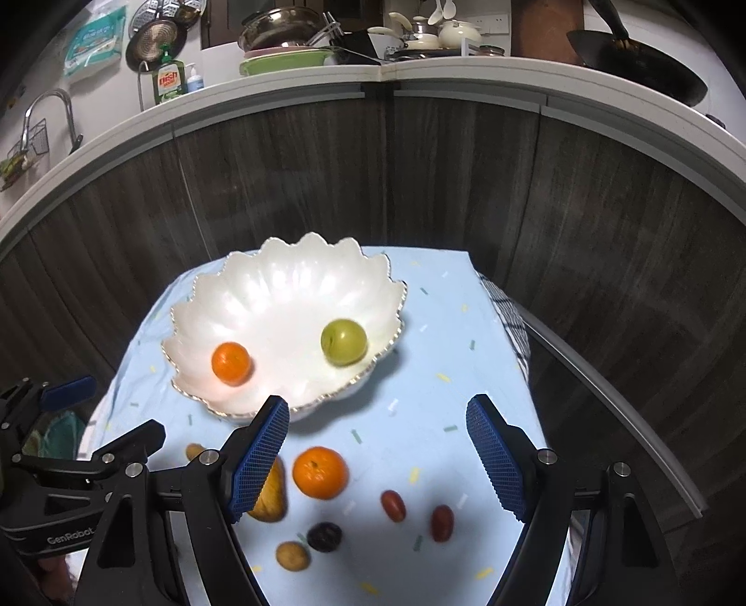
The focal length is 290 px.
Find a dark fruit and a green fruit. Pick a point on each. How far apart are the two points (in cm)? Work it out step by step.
Dark fruit: pixel (324, 536), depth ≈ 16.8 cm
Green fruit: pixel (344, 341), depth ≈ 28.3 cm
Gap in the image plane ≈ 14.2 cm
Depth gap = 28.3 - 16.8 = 11.5 cm
Total distance = √(gap in the image plane² + depth gap²) = √(14.2² + 11.5²) = 18.3 cm
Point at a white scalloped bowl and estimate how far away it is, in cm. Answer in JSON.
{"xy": [261, 289], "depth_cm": 39.0}
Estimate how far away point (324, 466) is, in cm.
20.3
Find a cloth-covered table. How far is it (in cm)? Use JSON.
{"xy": [443, 327], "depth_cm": 34.8}
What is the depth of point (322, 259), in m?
0.39
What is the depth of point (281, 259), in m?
0.40
